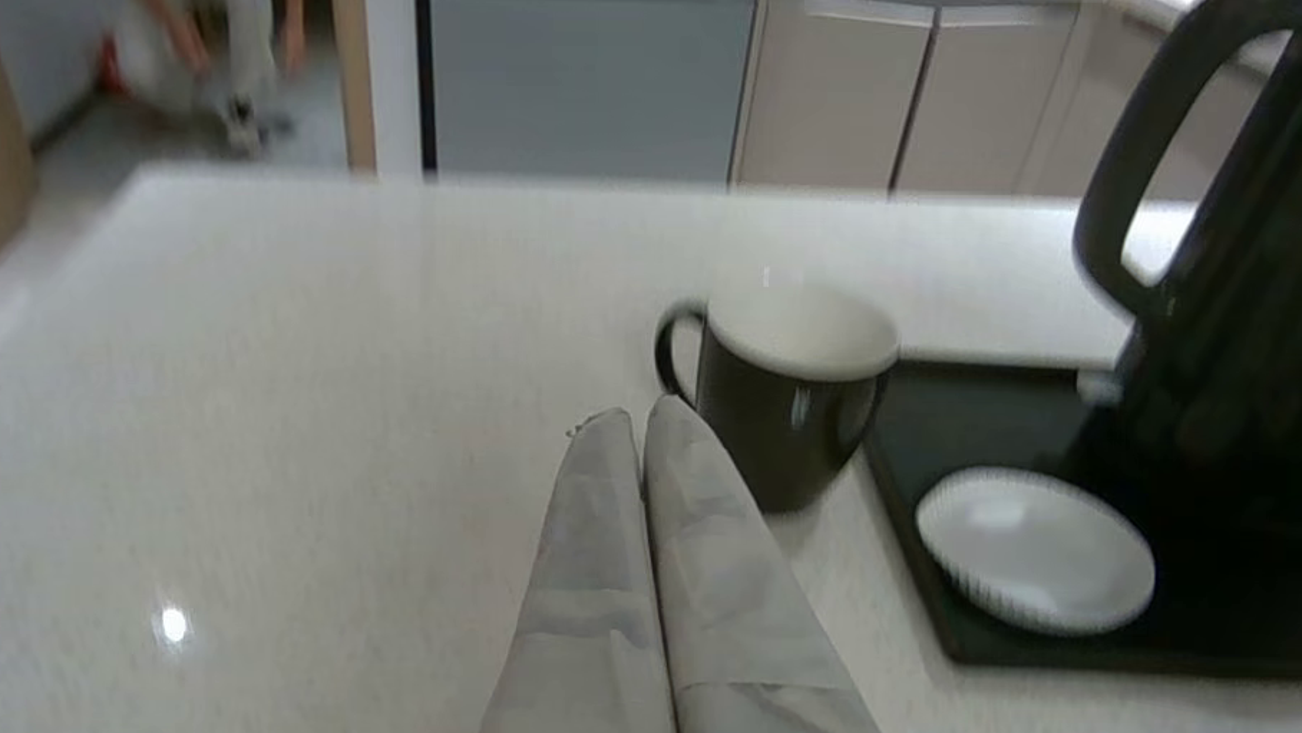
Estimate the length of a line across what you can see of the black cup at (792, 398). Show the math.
True size ≈ 8.3 cm
Opposite edges: (695, 375), (871, 418)
Size in the image = √((871 - 695)² + (418 - 375)²) = 181 px
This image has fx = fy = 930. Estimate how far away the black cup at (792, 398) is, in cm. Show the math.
Depth = focal length × true size / size in the image = 930 × 8.3 / 181 = 42.6 cm
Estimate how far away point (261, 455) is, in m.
0.50
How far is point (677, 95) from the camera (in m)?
1.75
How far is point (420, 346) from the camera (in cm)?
59.6
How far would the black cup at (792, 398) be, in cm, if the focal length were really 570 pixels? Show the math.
Depth = focal length × true size / size in the image = 570 × 8.3 / 181 = 26.1 cm
